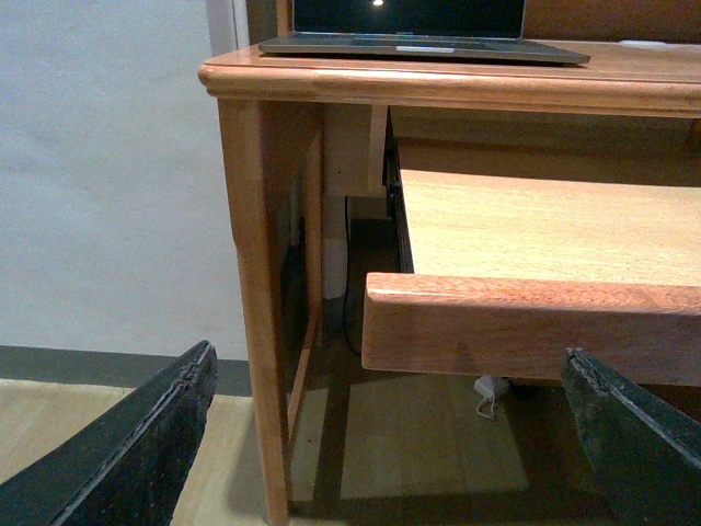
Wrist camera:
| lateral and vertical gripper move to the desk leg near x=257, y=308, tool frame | 11 cm left; 21 cm down |
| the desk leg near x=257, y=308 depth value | 48 cm |
